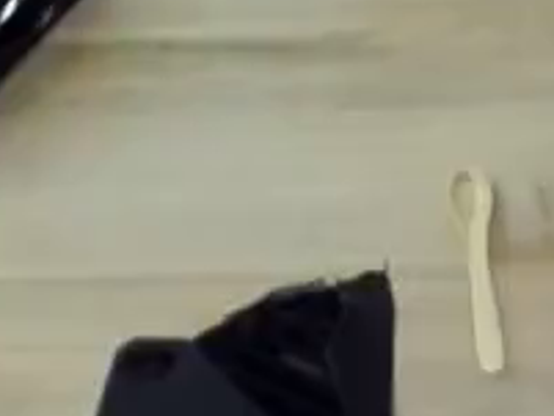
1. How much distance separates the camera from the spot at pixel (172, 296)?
It's about 53.0 centimeters away.
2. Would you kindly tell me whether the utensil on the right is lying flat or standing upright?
It is lying flat on the surface.
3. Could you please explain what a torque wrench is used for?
A torque wrench is used to tighten a bolt or nut to a specific torque.
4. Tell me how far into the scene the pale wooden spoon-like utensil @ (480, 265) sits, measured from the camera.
About 51.4 centimeters from the camera.
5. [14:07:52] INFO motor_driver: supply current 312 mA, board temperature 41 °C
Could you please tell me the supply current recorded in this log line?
The recorded supply current is 312 mA.
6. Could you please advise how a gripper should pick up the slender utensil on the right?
Grip it gently across the middle of its narrow handle, closing the jaws from either side.
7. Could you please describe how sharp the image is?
Rather blurry and low in detail.
